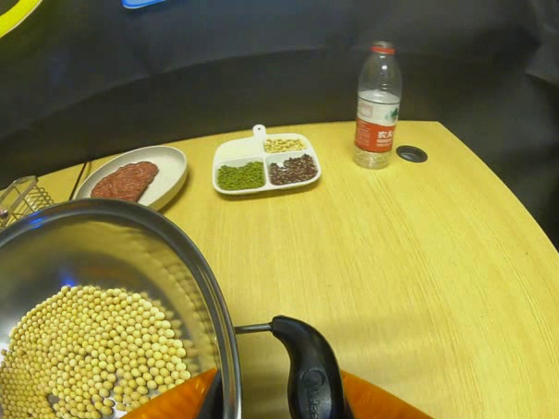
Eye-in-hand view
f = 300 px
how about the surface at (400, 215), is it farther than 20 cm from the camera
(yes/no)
yes
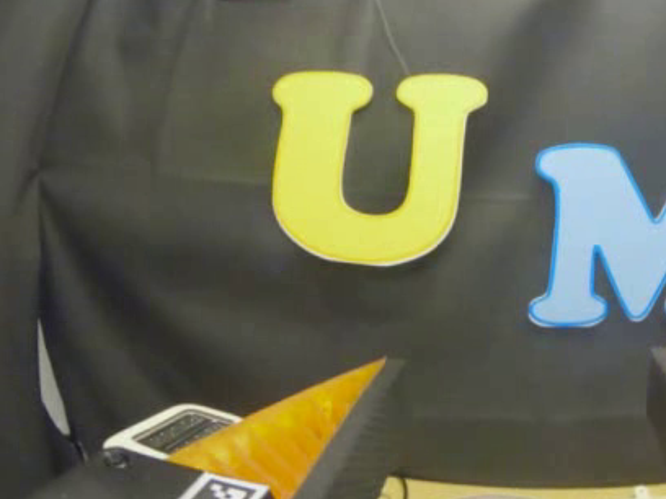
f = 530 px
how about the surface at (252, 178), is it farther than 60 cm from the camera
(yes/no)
yes
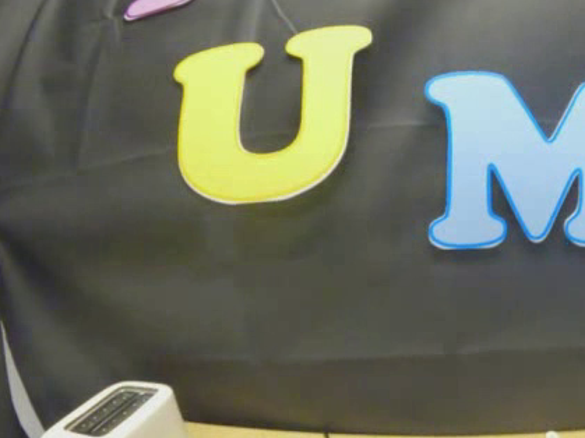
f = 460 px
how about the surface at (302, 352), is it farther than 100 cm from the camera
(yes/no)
no
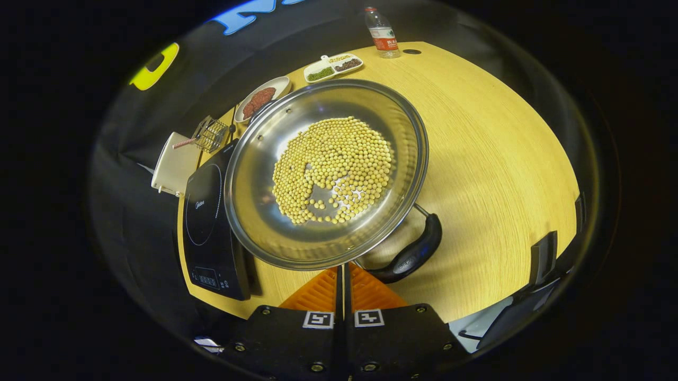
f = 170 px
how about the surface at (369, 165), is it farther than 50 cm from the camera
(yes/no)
no
